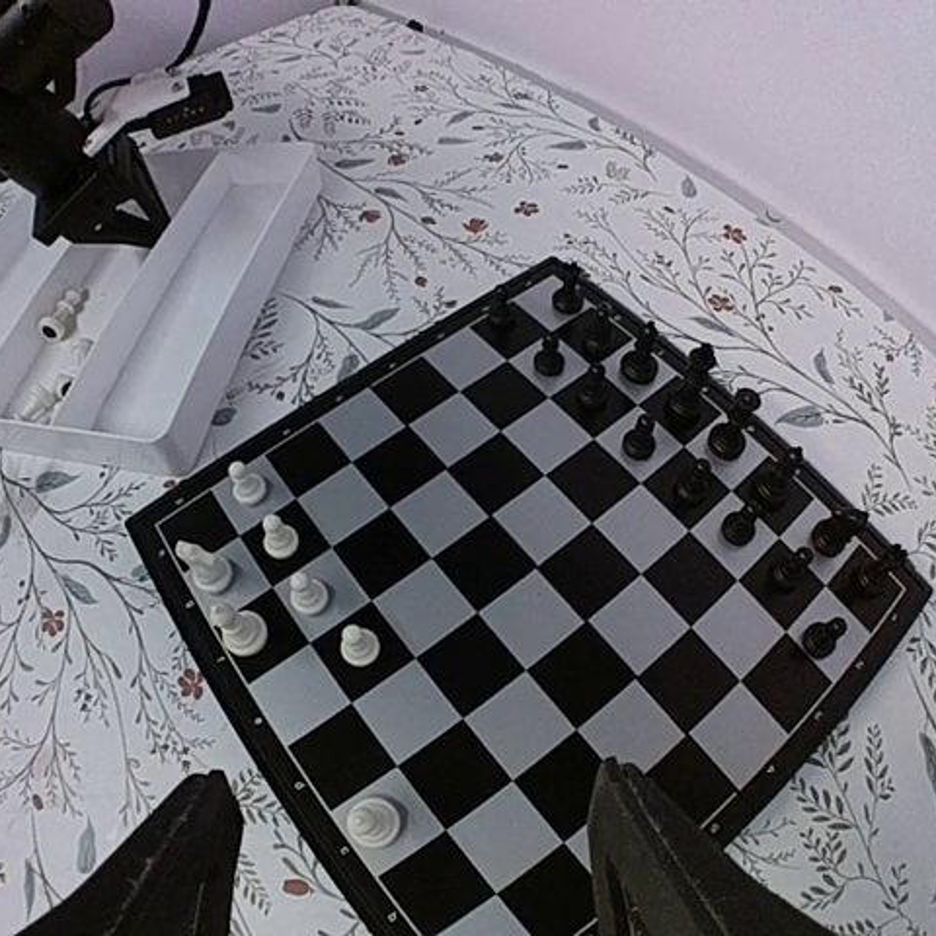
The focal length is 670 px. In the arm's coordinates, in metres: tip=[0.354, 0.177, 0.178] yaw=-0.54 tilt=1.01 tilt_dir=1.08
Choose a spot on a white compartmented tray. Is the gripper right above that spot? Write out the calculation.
White compartmented tray: at (170, 312)
Going straight down, the gripper lands at: (446, 826)
Gap right in the image: about -0.163 m
Gap up in the image: about 0.299 m
Image right, in the arm's axes = (cos(yaw), sin(yaw)) = (cos(-0.54), sin(-0.54)) = (0.858, -0.514)
Image up, in the arm's axes = (-sin(yaw), cos(yaw)) = (0.514, 0.858)
Move = gap right * image right + gap up * image up = -0.163 * (0.858, -0.514) + 0.299 * (0.514, 0.858) = (0.014, 0.340) m
Goal = tip + move = (0.354, 0.177) + (0.014, 0.340) = (0.368, 0.517) m
Length of the move = sqrt(0.014^2 + 0.340^2) = 0.340 m
Lined up (within 0.02 m)? 0.340 >= 0.02, so no
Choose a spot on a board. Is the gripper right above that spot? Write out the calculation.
Board: at (568, 619)
Going straight down, the gripper lands at: (446, 826)
Gap right in the image: about 0.054 m
Gap up in the image: about 0.080 m
Image right, in the arm's axes = (cos(yaw), sin(yaw)) = (cos(-0.54), sin(-0.54)) = (0.858, -0.514)
Image up, in the arm's axes = (-sin(yaw), cos(yaw)) = (0.514, 0.858)
Move = gap right * image right + gap up * image up = 0.054 * (0.858, -0.514) + 0.080 * (0.514, 0.858) = (0.087, 0.041) m
Goal = tip + move = (0.354, 0.177) + (0.087, 0.041) = (0.441, 0.218) m
Length of the move = sqrt(0.087^2 + 0.041^2) = 0.096 m
Lined up (within 0.02 m)? 0.096 >= 0.02, so no
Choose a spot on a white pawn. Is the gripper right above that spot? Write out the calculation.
White pawn: at (244, 632)
Going straight down, the gripper lands at: (446, 826)
Gap right in the image: about -0.080 m
Gap up in the image: about 0.078 m
Image right, in the arm's axes = (cos(yaw), sin(yaw)) = (cos(-0.54), sin(-0.54)) = (0.858, -0.514)
Image up, in the arm's axes = (-sin(yaw), cos(yaw)) = (0.514, 0.858)
Move = gap right * image right + gap up * image up = -0.080 * (0.858, -0.514) + 0.078 * (0.514, 0.858) = (-0.029, 0.108) m
Goal = tip + move = (0.354, 0.177) + (-0.029, 0.108) = (0.325, 0.285) m
Length of the move = sqrt((-0.029)^2 + 0.108^2) = 0.112 m
Lined up (within 0.02 m)? 0.112 >= 0.02, so no
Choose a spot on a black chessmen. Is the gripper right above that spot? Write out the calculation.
Black chessmen: at (730, 433)
Going straight down, the gripper lands at: (446, 826)
Gap right in the image: about 0.142 m
Gap up in the image: about 0.155 m
Image right, in the arm's axes = (cos(yaw), sin(yaw)) = (cos(-0.54), sin(-0.54)) = (0.858, -0.514)
Image up, in the arm's axes = (-sin(yaw), cos(yaw)) = (0.514, 0.858)
Move = gap right * image right + gap up * image up = 0.142 * (0.858, -0.514) + 0.155 * (0.514, 0.858) = (0.202, 0.060) m
Goal = tip + move = (0.354, 0.177) + (0.202, 0.060) = (0.556, 0.237) m
Length of the move = sqrt(0.202^2 + 0.060^2) = 0.211 m
Lined up (within 0.02 m)? 0.211 >= 0.02, so no
